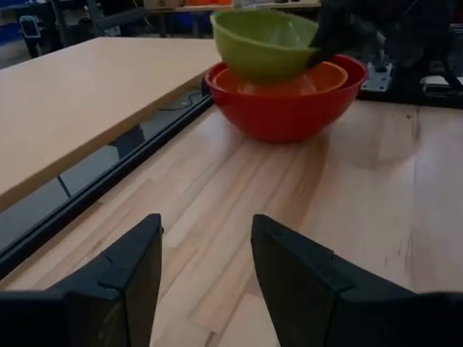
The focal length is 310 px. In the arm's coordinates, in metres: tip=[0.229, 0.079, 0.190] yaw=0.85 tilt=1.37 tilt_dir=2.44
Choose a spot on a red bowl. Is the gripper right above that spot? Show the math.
Red bowl: at (285, 110)
Going straight down, the gripper lands: below the picture
Error right in the picture ≈ 0.125 m
Error up in the picture ≈ 0.358 m
Picture right, in the arm's axes = (cos(yaw), sin(yaw)) = (cos(0.85), sin(0.85)) = (0.660, 0.751)
Picture up, in the arm's axes = (-sin(yaw), cos(yaw)) = (-0.751, 0.660)
Move = error right * picture right + error up * picture up = 0.125 * (0.660, 0.751) + 0.358 * (-0.751, 0.660) = (-0.186, 0.330) m
Goal = tip + move = (0.229, 0.079) + (-0.186, 0.330) = (0.043, 0.409) m
Distance to move = sqrt((-0.186)^2 + 0.330^2) = 0.379 m
Lined up (within 0.02 m)? 0.379 >= 0.02, so no
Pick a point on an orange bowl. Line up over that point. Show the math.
Orange bowl: at (289, 86)
Going straight down, the gripper lands: below the picture
Error right in the picture ≈ 0.137 m
Error up in the picture ≈ 0.384 m
Picture right, in the arm's axes = (cos(yaw), sin(yaw)) = (cos(0.85), sin(0.85)) = (0.660, 0.751)
Picture up, in the arm's axes = (-sin(yaw), cos(yaw)) = (-0.751, 0.660)
Move = error right * picture right + error up * picture up = 0.137 * (0.660, 0.751) + 0.384 * (-0.751, 0.660) = (-0.198, 0.356) m
Goal = tip + move = (0.229, 0.079) + (-0.198, 0.356) = (0.031, 0.435) m
Distance to move = sqrt((-0.198)^2 + 0.356^2) = 0.407 m
Lined up to begin with (within 0.02 m)? 0.407 >= 0.02, so no
